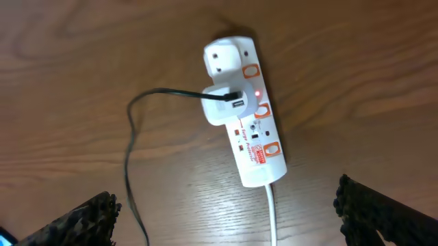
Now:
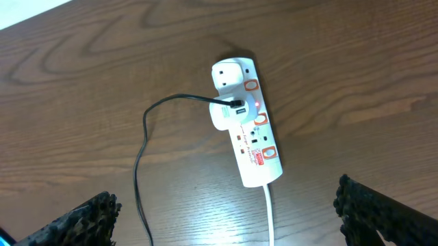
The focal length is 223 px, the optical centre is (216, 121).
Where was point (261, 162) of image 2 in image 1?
[263, 161]
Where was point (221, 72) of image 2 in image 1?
[215, 56]
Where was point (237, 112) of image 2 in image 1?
[233, 105]
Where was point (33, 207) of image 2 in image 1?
[24, 202]
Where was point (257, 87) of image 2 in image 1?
[258, 73]
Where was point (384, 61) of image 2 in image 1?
[416, 38]
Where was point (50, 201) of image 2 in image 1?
[41, 196]
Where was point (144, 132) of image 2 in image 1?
[131, 125]
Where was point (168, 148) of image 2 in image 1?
[159, 142]
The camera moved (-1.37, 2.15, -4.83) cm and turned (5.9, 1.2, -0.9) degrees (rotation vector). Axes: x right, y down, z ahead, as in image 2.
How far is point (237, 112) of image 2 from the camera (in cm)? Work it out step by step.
In image 1: (233, 105)
Lens distortion: small
With the camera's turn undone = (233, 105) rotated by (-5.9, -1.2, 0.9) degrees = (228, 128)
Parallax in y = 128 - 112 = 16 px
Pixels from centre = 128 - 121 = 7 px
Depth = (focal length · move down - pixels from centre · move ahead) / parallax = (223 · 2.15 - 7 · (-4.83)) / 16 = (479.45 - (-33.81)) / 16 = 513.26 / 16 = 32.1 cm
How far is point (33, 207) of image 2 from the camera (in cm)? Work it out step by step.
In image 1: (24, 202)
Lens distortion: small
With the camera's turn undone = (24, 202) rotated by (-5.9, -1.2, 0.9) degrees = (5, 228)
Parallax in x = 5 - 33 = -28 px
Pixels from centre = 5 - 216 = -211 px
Depth = (focal length · move right - pixels from centre · move ahead) / parallax = (223 · (-1.37) - (-211) · (-4.83)) / (-28) = (-305.51 - 1019.13) / (-28) = -1324.64 / (-28) = 47.3 cm
